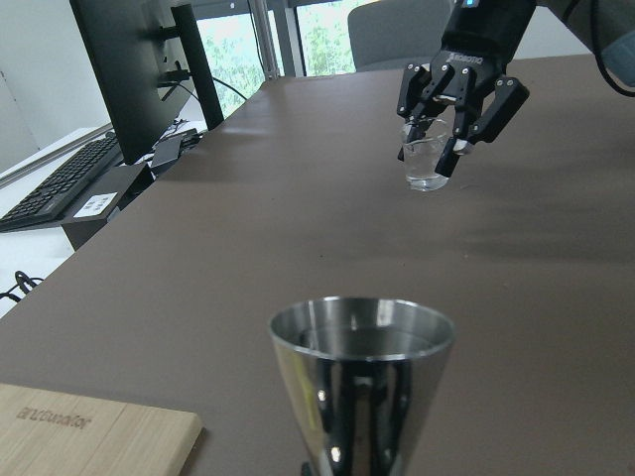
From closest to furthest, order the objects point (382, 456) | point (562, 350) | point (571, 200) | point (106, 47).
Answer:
point (382, 456)
point (562, 350)
point (571, 200)
point (106, 47)

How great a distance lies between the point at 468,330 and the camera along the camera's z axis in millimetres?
405

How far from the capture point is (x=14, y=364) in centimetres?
45.4

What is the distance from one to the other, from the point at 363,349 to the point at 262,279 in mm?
389

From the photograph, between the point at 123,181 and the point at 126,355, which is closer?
the point at 126,355

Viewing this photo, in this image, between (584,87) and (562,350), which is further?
(584,87)

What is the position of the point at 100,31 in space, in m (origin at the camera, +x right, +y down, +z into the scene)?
(-0.327, -0.316, 0.693)

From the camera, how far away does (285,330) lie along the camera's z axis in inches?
4.81

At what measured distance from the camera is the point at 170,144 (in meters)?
1.06

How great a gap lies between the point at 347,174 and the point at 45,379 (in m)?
0.46

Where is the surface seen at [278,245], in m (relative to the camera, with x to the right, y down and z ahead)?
(-0.049, 0.006, 0.563)

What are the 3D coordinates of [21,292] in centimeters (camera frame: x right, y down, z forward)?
(-42.1, 7.3, 65.2)

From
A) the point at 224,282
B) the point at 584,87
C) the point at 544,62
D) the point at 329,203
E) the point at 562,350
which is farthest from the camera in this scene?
the point at 544,62

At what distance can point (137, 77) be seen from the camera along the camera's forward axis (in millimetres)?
810

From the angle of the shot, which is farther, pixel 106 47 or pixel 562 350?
pixel 106 47

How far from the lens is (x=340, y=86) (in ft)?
3.59

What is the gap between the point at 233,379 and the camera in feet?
1.31

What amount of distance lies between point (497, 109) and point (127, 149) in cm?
60.1

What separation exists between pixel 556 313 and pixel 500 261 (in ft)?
0.28

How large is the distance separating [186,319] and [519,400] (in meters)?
0.32

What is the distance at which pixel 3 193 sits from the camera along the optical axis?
3.683ft

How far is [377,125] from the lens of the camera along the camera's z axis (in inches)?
33.44

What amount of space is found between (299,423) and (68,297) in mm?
510
